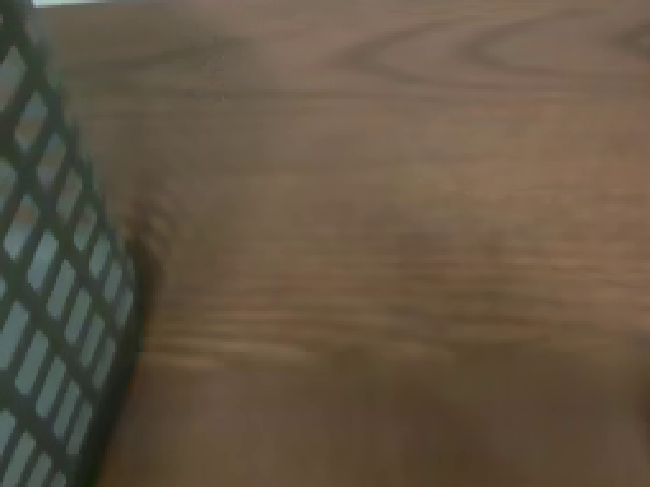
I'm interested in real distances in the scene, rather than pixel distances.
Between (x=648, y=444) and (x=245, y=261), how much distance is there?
0.25 metres

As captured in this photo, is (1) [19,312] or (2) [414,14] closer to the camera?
(1) [19,312]

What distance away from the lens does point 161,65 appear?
63.7 centimetres

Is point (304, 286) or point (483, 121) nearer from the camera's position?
point (304, 286)

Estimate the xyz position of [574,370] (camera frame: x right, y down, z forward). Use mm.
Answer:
(134, 68, 432)

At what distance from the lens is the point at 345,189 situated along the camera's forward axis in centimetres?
53.2

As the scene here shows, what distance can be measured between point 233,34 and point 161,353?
10.85 inches

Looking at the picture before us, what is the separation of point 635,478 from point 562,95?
0.868 feet

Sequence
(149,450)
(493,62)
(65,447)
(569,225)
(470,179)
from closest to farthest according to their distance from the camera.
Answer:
(65,447) → (149,450) → (569,225) → (470,179) → (493,62)

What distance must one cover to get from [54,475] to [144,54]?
36.2 centimetres

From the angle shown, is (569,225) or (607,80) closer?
(569,225)

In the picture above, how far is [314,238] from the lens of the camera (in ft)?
1.69

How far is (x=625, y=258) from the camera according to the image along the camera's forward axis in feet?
1.53

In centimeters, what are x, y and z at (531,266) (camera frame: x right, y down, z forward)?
(12.1, 1.3, 47.5)

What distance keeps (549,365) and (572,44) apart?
0.840ft

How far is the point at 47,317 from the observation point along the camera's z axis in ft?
1.18

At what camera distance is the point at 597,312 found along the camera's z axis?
449 millimetres

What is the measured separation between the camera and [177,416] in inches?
18.07

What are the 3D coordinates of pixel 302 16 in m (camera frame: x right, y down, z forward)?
(-0.016, -0.175, 0.643)

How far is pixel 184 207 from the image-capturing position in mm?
546

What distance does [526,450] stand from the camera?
41.1 cm

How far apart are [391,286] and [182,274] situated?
130 millimetres

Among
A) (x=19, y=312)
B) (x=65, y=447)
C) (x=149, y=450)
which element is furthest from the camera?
(x=149, y=450)
